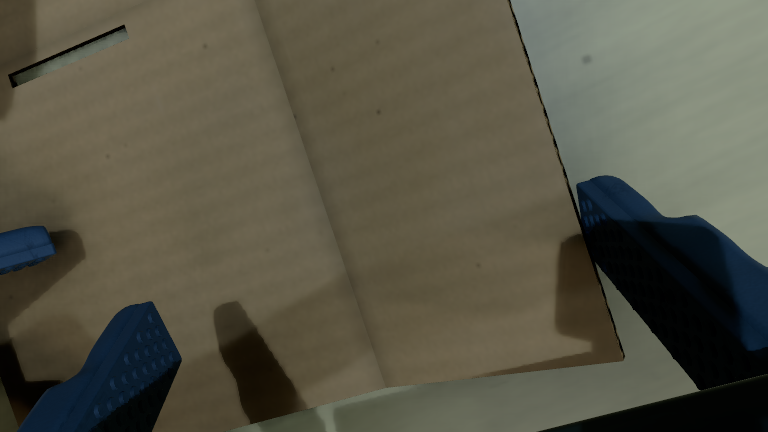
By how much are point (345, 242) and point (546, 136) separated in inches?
2.73

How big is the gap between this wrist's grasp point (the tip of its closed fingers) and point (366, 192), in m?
0.030

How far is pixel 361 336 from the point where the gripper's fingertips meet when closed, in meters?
0.039

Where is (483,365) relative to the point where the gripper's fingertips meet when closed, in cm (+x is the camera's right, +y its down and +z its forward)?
(3.2, 2.7, 1.3)

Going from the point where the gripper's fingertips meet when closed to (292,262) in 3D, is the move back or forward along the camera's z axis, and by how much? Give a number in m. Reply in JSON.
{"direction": "forward", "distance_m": 0.033}

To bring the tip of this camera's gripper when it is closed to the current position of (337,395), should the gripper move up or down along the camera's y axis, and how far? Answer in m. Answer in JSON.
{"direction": "down", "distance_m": 0.042}

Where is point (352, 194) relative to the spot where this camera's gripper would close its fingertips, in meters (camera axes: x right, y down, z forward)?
(-0.006, -0.022, 0.023)

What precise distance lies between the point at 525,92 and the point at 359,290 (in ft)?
0.255

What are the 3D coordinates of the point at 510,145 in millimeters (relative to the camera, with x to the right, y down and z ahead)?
(32, -18, 148)

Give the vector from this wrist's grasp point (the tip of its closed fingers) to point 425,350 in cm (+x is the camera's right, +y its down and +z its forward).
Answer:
(1.6, 2.4, 2.1)

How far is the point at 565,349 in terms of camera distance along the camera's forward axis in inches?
5.96

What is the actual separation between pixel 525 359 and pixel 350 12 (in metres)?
0.107

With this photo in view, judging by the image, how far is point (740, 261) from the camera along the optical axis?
0.099m

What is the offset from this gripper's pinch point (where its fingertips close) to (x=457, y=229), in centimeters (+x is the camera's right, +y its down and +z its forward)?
(2.4, -1.2, 0.8)

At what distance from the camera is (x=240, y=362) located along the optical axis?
0.191 metres

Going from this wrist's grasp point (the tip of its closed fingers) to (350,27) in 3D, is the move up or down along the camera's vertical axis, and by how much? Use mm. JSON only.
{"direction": "up", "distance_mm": 68}

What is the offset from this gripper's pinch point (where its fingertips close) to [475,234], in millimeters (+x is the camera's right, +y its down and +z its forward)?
(28, -10, 6)

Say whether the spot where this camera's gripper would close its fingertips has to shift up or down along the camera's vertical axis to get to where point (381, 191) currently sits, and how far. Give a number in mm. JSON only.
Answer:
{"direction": "up", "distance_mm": 22}

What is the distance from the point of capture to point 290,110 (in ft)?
0.592

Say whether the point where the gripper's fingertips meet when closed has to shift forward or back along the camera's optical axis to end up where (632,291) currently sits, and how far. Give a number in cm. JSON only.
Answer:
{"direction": "back", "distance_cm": 3.0}
